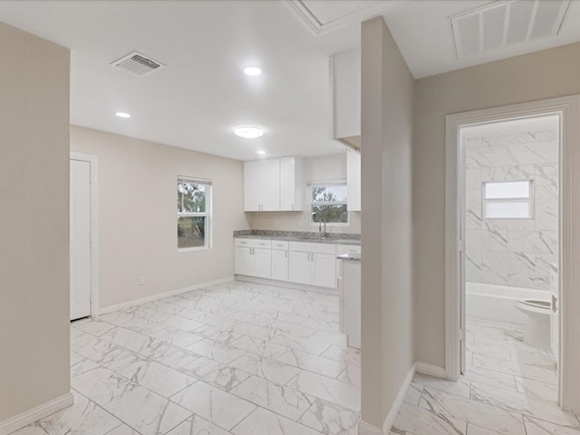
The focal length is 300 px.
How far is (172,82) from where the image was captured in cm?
257

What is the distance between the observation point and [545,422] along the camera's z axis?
1.94 meters

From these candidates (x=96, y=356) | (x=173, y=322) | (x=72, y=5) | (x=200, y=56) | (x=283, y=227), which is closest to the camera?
(x=72, y=5)

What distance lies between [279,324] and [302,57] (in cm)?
294

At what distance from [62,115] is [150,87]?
866mm

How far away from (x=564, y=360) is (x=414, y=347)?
37.4 inches

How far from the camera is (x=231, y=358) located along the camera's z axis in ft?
9.16

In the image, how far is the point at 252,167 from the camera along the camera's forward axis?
20.9 feet

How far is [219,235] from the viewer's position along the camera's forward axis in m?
5.89

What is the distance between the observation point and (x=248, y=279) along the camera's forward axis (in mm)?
6161

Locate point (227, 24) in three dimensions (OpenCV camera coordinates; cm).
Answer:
(-38, -118, 181)

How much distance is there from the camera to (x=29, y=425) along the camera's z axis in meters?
1.83

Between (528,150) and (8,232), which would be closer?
(8,232)

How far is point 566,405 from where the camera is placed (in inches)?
80.3

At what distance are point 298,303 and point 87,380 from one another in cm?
290

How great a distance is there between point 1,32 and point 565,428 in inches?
166

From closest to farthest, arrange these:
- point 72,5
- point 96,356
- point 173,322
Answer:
point 72,5 → point 96,356 → point 173,322

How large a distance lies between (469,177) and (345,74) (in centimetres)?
344

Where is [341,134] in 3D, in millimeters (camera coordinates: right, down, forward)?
(370, -591, 2134)

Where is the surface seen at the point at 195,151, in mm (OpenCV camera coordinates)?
(-1738, -1210, 5387)

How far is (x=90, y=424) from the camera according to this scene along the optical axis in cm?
188

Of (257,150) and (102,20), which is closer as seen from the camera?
(102,20)

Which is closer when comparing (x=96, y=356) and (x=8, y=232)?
(x=8, y=232)
